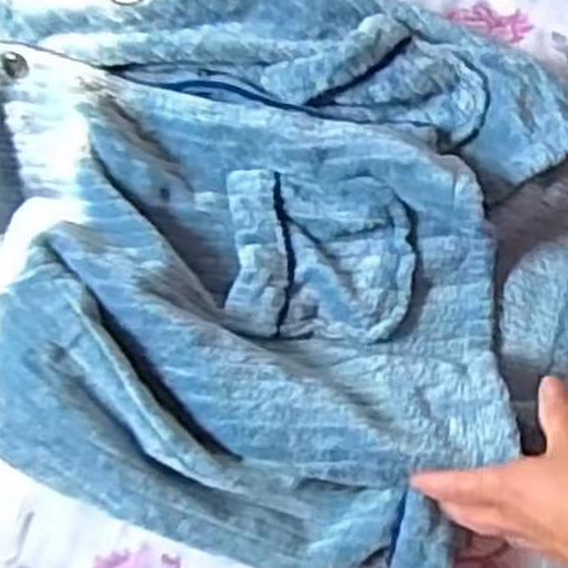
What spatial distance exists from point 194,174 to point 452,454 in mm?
268

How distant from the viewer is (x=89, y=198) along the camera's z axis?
0.676 m

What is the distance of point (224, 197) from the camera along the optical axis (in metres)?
0.685

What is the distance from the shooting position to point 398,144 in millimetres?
635

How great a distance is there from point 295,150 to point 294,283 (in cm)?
9.3

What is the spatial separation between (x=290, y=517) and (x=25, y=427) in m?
0.187

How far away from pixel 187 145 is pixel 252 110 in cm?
5.6

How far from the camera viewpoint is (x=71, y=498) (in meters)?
0.669

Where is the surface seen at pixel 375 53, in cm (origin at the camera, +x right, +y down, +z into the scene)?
(6.6, -16.7, 65.5)

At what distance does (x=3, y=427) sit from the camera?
655 mm

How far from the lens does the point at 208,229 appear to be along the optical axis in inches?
27.04

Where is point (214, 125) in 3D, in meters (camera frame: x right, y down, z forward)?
(-0.051, -0.116, 0.673)

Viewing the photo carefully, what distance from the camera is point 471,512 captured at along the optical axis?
1.892ft

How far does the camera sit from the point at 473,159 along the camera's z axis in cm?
67.5

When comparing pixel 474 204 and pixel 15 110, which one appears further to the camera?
pixel 15 110

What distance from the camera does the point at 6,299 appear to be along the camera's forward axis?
0.654 metres

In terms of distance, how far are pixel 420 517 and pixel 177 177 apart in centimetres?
28.7

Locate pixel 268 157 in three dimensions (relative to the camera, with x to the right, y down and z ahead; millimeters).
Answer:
(-11, -92, 666)

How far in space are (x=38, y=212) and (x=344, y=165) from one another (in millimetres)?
231
